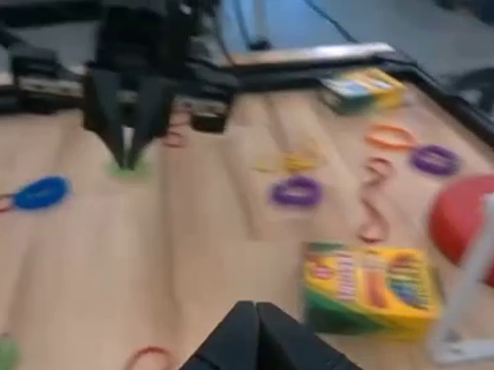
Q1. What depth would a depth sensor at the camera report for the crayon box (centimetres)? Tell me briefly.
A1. Roughly 32.1 cm.

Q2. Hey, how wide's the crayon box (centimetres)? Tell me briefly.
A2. 9.7 cm, roughly.

